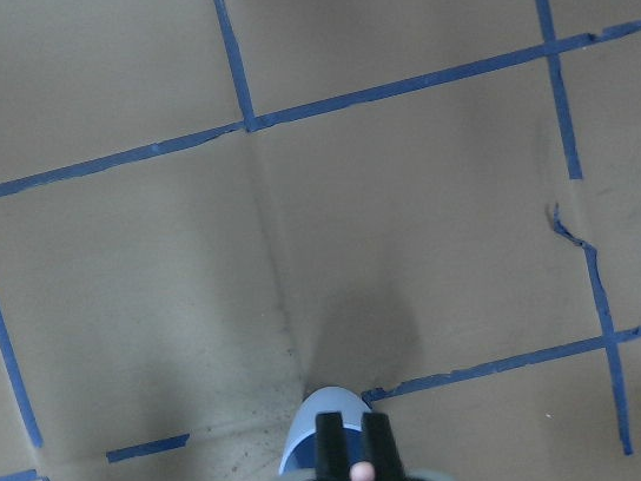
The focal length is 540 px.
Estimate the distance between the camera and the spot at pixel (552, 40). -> It's 0.424 metres away.
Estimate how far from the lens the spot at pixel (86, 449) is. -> Approximately 0.458 metres.
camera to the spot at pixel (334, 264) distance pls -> Roughly 0.441 metres from the viewpoint.
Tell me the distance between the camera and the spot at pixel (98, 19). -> Looks like 0.425 metres.
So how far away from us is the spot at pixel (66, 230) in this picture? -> Its depth is about 0.440 metres.
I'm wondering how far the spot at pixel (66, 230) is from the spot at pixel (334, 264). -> 0.219 metres or so.
